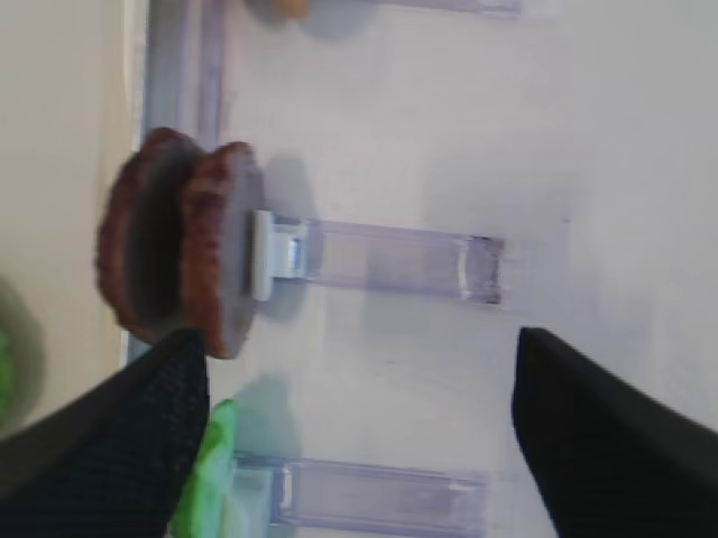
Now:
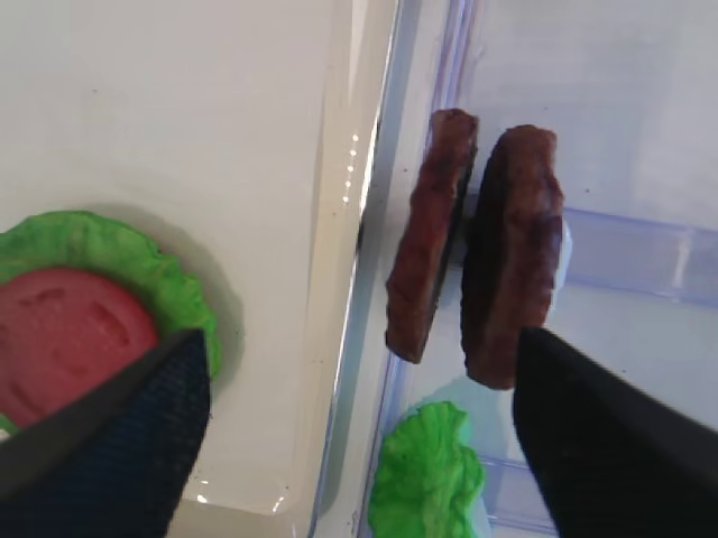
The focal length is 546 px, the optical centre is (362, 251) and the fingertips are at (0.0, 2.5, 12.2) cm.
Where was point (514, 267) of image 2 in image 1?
[189, 237]
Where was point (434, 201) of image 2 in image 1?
[123, 191]
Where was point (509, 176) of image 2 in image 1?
[195, 172]
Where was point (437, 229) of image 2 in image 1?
[123, 211]
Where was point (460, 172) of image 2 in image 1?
[148, 168]
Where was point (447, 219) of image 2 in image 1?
[133, 203]
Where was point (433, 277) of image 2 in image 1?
[122, 249]
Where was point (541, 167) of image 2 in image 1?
[217, 162]
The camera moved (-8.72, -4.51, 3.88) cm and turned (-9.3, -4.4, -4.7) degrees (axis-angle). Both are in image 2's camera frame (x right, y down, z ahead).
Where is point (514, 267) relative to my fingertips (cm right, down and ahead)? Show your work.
In image 1: (189, 237)
Lens distortion: small
Without the rotation = (189, 237) rotated by (9.3, 4.4, 4.7) degrees = (237, 136)
Shift in x = 237 - 514 = -277 px
Pixels from centre = 237 - 362 = -125 px
Depth = (focal length * move right - pixels from centre * move ahead) / shift = (546 * (-8.72) - (-125) * 3.88) / (-277) = (-4761.12 - (-485)) / (-277) = -4276.12 / (-277) = 15.4 cm
Right of the camera = (x - centre x) * depth / focal length = (514 - 362) * 15.4 / 546 = 4.3 cm
Down from the camera = (y - centre y) * depth / focal length = (267 - 251) * 15.4 / 546 = 0.5 cm
Offset = (right, down, depth) - fingertips = (4.3, 0.5, 15.4) - (0.0, 2.5, 12.2) = (4.3, -2.0, 3.2) cm
Would the fingertips close on that exact spot? no
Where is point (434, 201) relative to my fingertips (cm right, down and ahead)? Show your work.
In image 1: (123, 191)
Lens distortion: small
Without the rotation = (123, 191) rotated by (9.3, 4.4, 4.7) degrees = (174, 84)
Shift in x = 174 - 434 = -260 px
Pixels from centre = 174 - 362 = -188 px
Depth = (focal length * move right - pixels from centre * move ahead) / shift = (546 * (-8.72) - (-188) * 3.88) / (-260) = (-4761.12 - (-729.44)) / (-260) = -4031.68 / (-260) = 15.5 cm
Right of the camera = (x - centre x) * depth / focal length = (434 - 362) * 15.5 / 546 = 2.0 cm
Down from the camera = (y - centre y) * depth / focal length = (201 - 251) * 15.5 / 546 = -1.4 cm
Offset = (right, down, depth) - fingertips = (2.0, -1.4, 15.5) - (0.0, 2.5, 12.2) = (2.0, -3.9, 3.3) cm
Would the fingertips close on that exact spot? no
